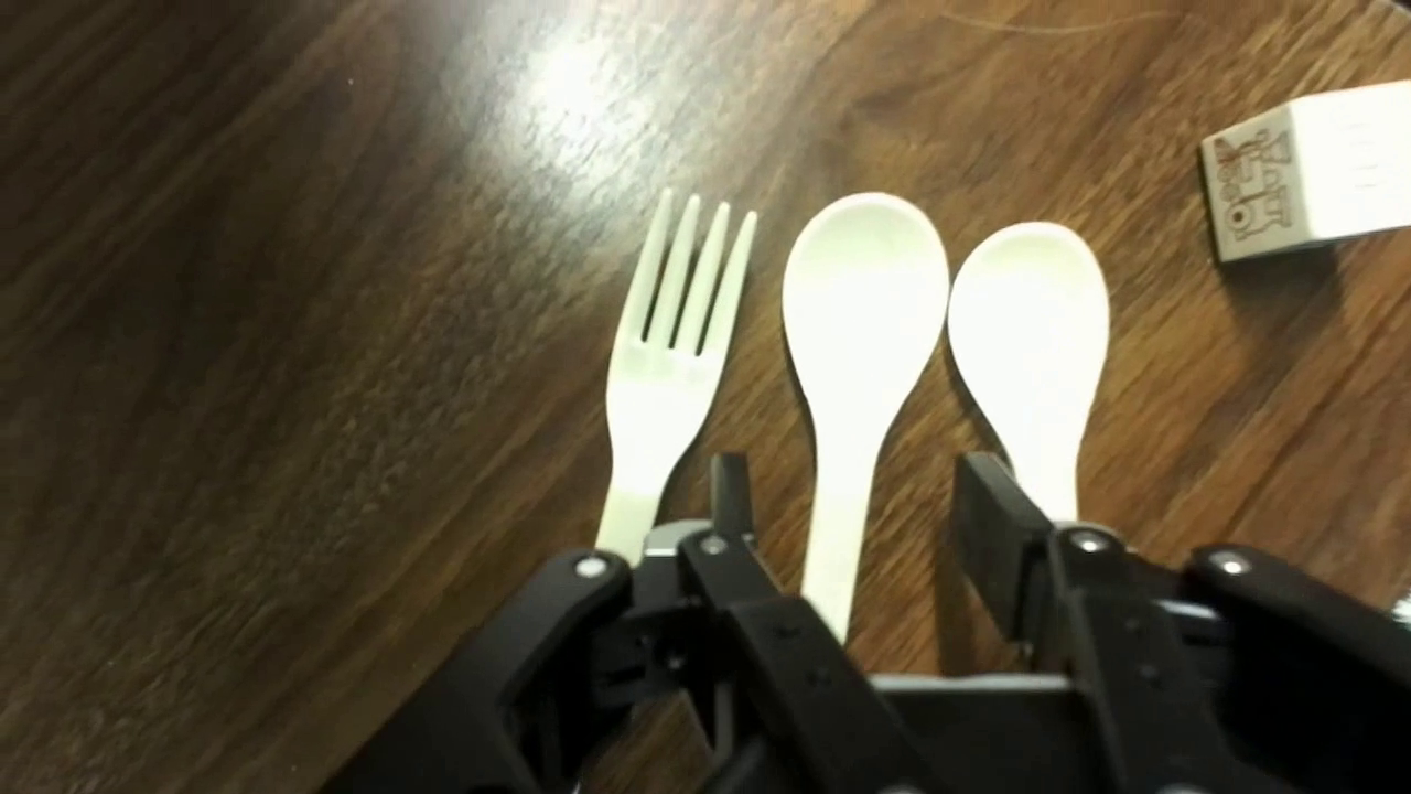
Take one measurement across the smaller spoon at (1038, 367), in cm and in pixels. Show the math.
True size ≈ 3.5 cm
Endpoints: (951, 352), (1099, 379)
Apparent size = √((1099 - 951)² + (379 - 352)²) = 150 px
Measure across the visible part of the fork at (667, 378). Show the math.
True size ≈ 2.5 cm
Endpoints: (610, 363), (717, 391)
Apparent size = √((717 - 610)² + (391 - 363)²) = 111 px
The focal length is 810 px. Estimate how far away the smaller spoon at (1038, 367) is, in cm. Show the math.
Depth = focal length · true size / apparent size = 810 · 3.5 / 150 = 18.9 cm
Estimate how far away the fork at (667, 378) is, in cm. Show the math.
Depth = focal length · true size / apparent size = 810 · 2.5 / 111 = 18.2 cm
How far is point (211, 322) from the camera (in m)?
0.17
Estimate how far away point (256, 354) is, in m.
0.17
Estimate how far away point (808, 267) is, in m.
0.18
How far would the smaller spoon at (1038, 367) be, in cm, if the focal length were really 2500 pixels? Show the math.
Depth = focal length · true size / apparent size = 2500 · 3.5 / 150 = 58.3 cm
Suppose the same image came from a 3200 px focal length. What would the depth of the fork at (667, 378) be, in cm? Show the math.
Depth = focal length · true size / apparent size = 3200 · 2.5 / 111 = 72.1 cm
